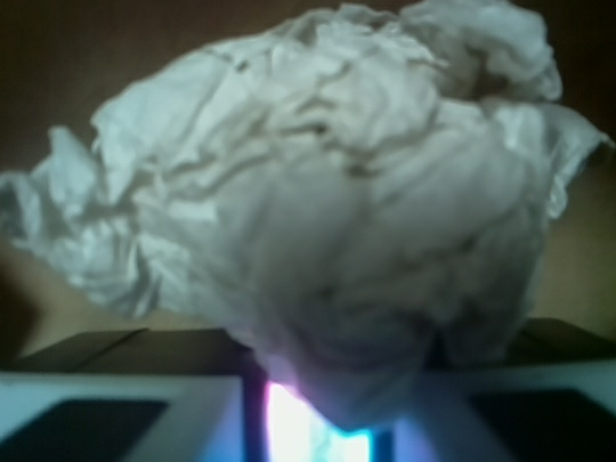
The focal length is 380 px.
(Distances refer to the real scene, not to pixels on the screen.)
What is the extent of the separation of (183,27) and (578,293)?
0.085 meters

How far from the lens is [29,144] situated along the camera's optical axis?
71mm

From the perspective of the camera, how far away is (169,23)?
0.061 meters

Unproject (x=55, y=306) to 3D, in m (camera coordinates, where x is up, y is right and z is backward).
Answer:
(-0.014, -0.046, -0.067)

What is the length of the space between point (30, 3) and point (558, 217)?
10.3 cm

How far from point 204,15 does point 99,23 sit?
0.019 m

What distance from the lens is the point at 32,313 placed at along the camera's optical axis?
6.6 cm

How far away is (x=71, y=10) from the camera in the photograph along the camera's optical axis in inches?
2.36

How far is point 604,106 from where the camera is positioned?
0.066 meters

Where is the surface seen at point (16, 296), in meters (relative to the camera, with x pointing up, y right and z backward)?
(-0.012, -0.055, -0.067)

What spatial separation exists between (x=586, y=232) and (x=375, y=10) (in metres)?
0.056

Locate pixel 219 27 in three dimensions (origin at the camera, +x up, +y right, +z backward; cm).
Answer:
(3.4, -1.5, -6.2)

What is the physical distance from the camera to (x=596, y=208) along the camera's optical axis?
0.229ft

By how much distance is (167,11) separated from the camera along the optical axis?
0.196 feet

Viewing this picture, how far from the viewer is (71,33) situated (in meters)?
0.062

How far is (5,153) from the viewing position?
7.1 centimetres
